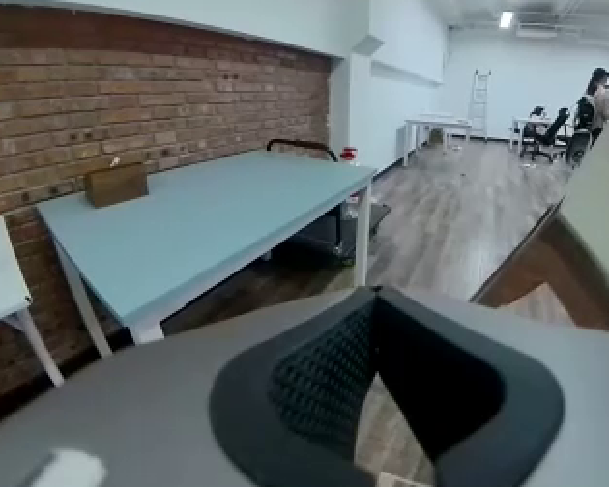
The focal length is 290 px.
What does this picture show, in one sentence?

It shows a large room with a brick wall, white walls, a wood-look floor, several tables and office chairs, seen from behind a dark gripper.

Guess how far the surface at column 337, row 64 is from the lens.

roughly 6.6 feet

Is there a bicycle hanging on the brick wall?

No, there isn't.

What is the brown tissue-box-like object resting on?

It is resting on the light blue table.

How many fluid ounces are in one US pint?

There are 16 US fluid ounces in one US pint.

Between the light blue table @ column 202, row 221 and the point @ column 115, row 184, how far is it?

roughly 1.2 feet

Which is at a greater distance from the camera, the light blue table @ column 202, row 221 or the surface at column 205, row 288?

the light blue table @ column 202, row 221

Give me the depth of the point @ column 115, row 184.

roughly 3.0 feet

